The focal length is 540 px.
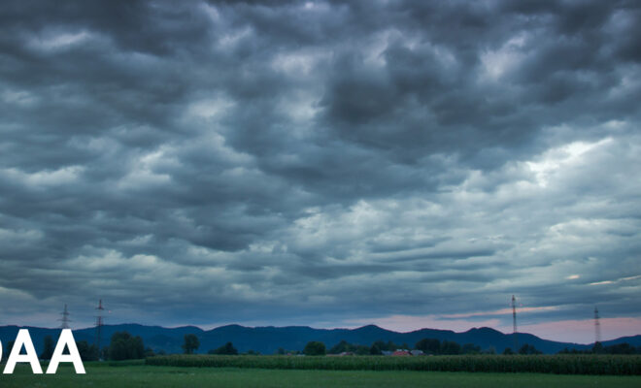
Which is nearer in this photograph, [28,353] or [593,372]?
[28,353]

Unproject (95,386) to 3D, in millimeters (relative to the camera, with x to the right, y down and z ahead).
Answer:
(-19822, 16997, 47188)

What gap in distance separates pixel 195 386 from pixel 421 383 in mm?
22523

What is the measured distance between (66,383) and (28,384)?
369cm

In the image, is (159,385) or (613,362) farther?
(613,362)

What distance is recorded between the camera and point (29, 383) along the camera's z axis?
163 feet

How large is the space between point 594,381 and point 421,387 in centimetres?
2324

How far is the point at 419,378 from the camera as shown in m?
64.2

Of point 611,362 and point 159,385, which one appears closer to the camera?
point 159,385

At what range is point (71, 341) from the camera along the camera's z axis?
55.9 m

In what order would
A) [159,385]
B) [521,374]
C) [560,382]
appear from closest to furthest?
[159,385], [560,382], [521,374]

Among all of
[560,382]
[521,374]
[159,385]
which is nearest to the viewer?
[159,385]

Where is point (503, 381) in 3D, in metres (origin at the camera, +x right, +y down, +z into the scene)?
(19.76, 20.29, 57.78)

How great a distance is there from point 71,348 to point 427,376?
141 feet

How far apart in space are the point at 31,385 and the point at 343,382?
96.8 feet

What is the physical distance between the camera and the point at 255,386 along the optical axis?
48062 mm

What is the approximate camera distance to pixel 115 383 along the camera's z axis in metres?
50.9

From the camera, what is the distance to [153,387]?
151ft

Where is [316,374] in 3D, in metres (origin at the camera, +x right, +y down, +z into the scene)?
(-0.63, 26.04, 76.94)

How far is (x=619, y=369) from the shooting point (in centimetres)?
7725

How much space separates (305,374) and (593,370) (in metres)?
42.8

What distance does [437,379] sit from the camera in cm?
6241

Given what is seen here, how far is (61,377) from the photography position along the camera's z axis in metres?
62.2
